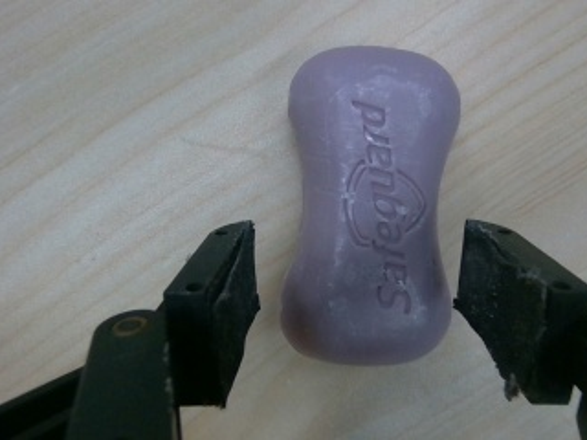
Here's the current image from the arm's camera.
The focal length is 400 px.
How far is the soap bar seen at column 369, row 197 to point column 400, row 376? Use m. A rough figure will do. 0.07
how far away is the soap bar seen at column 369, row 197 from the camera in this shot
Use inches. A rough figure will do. 4
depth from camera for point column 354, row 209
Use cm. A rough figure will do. 11
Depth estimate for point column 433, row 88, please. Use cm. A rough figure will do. 10
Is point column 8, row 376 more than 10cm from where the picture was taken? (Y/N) Y
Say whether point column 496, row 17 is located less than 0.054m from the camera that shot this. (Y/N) N
